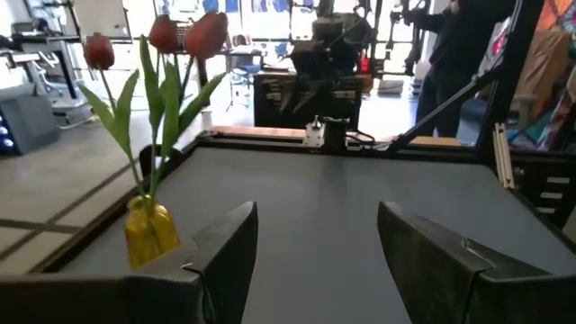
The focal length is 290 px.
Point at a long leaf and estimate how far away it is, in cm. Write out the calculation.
Position in the image: (150, 75)
Endpoints: (146, 39), (158, 126)
Size in pixels = √((158 − 146)² + (126 − 39)²) = 88 px
Physical size ≈ 9.9 cm
Distance from the camera = focal length × physical size ÷ size in pixels = 290 × 9.9 ÷ 88 = 32.6 cm
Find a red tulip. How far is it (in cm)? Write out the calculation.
Position in the image: (99, 50)
Endpoints: (86, 59), (111, 46)
Size in pixels = √((111 − 86)² + (59 − 46)²) = 28 px
Physical size ≈ 3.3 cm
Distance from the camera = focal length × physical size ÷ size in pixels = 290 × 3.3 ÷ 28 = 34.2 cm
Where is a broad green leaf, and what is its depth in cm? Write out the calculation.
Position in the image: (194, 107)
Endpoints: (178, 128), (219, 75)
Size in pixels = √((219 − 178)² + (128 − 75)²) = 67 px
Physical size ≈ 7.0 cm
Distance from the camera = focal length × physical size ÷ size in pixels = 290 × 7.0 ÷ 67 = 30.3 cm
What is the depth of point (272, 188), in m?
0.593
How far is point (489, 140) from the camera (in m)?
0.678
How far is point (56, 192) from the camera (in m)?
2.082
